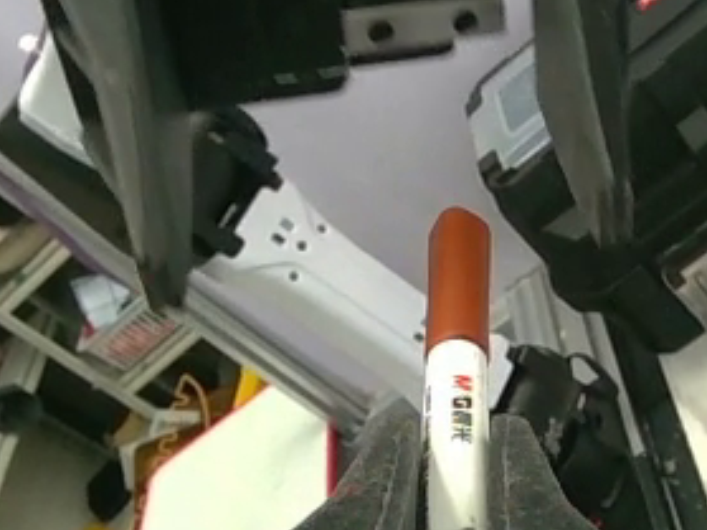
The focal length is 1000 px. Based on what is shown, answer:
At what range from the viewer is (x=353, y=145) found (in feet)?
2.887

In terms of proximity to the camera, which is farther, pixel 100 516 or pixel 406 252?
pixel 100 516

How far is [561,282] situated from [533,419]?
116mm

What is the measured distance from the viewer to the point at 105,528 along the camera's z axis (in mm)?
2910

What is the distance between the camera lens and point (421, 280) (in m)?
0.961

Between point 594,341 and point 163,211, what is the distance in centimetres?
70.3

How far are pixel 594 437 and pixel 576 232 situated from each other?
14.8 centimetres

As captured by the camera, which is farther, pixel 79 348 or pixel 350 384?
pixel 79 348

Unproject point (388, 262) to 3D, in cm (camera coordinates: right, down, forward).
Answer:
(3.5, -0.2, 95.0)

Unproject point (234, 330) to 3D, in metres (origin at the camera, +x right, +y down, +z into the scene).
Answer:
(-0.108, 0.062, 0.952)

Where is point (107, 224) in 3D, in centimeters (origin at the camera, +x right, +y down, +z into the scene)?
(-12.8, -2.1, 55.5)

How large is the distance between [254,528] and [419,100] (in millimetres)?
467

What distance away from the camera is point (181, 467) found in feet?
4.090

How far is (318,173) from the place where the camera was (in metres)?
0.895

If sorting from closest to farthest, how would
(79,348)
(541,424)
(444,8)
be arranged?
1. (444,8)
2. (541,424)
3. (79,348)

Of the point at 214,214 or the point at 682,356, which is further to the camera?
the point at 682,356

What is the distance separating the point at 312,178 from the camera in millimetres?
899

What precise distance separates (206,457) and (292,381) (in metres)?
0.275

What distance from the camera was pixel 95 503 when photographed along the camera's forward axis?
2984 mm

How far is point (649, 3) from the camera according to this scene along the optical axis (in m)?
0.668

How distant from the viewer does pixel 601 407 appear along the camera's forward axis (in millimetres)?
744

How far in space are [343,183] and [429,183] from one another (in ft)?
0.251

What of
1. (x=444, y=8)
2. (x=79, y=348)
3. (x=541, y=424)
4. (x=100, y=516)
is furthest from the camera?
(x=100, y=516)
